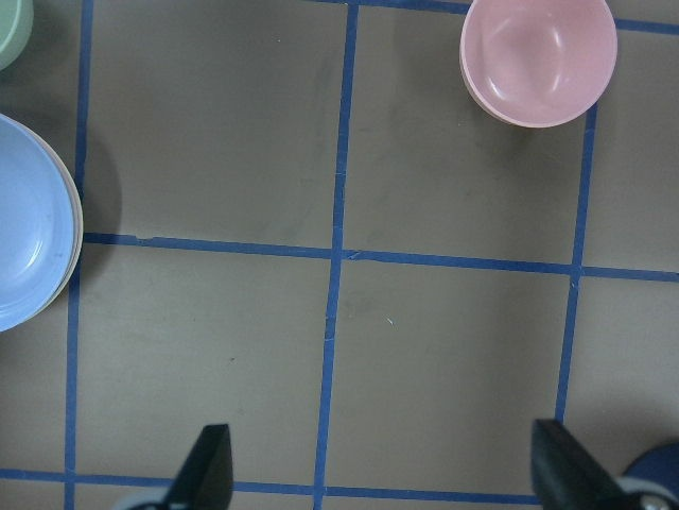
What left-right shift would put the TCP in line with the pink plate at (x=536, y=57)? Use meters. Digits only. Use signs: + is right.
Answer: 0.169
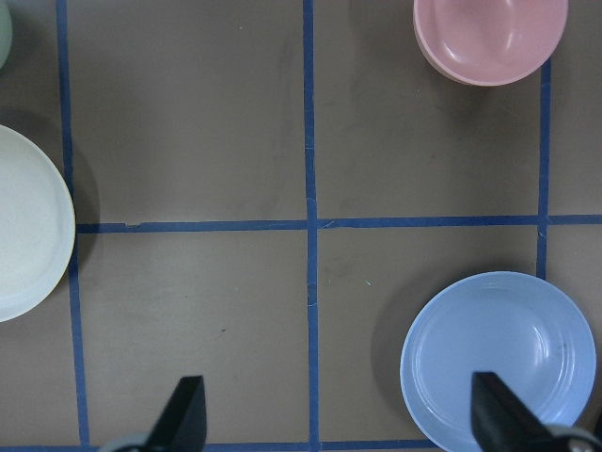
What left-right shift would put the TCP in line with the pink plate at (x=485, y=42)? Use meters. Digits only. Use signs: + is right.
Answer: 0.166
